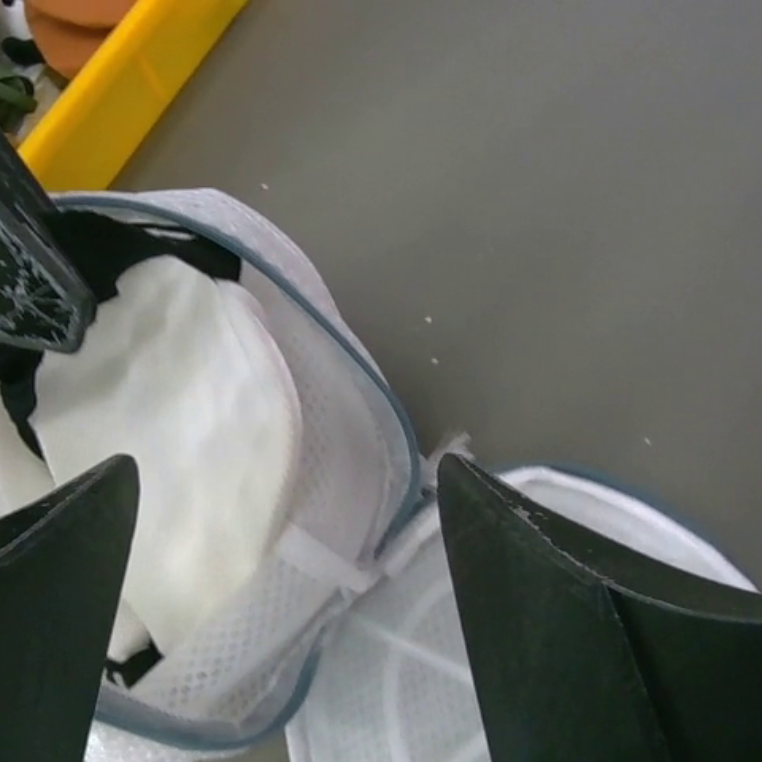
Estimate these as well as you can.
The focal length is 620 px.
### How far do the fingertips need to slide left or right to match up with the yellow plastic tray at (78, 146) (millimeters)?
Probably 119 mm to the left.

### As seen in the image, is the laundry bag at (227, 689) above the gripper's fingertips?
No.

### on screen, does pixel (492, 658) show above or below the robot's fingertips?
In the shot, pixel (492, 658) is below the robot's fingertips.

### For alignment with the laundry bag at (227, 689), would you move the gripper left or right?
The answer is left.

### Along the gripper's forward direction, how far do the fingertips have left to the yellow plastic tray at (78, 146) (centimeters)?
Estimated 24.0 cm.

